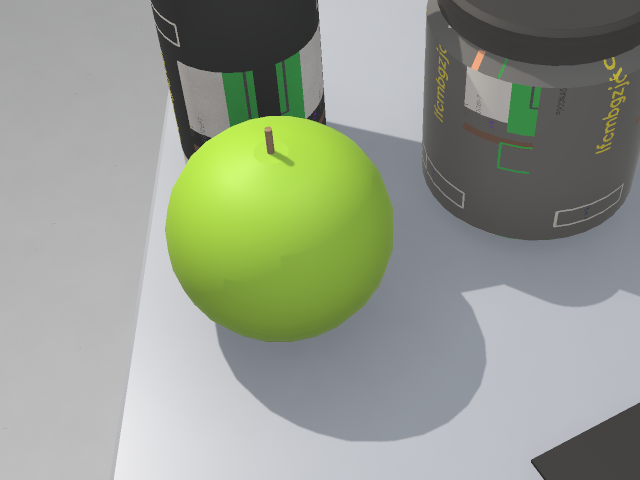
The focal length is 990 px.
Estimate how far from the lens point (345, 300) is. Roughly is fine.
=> about 335 mm
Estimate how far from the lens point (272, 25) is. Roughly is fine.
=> about 354 mm
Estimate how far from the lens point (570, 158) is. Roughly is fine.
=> about 358 mm
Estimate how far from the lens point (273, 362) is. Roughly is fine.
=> about 366 mm
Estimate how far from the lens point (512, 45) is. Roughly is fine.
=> about 329 mm
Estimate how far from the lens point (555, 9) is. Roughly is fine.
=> about 329 mm
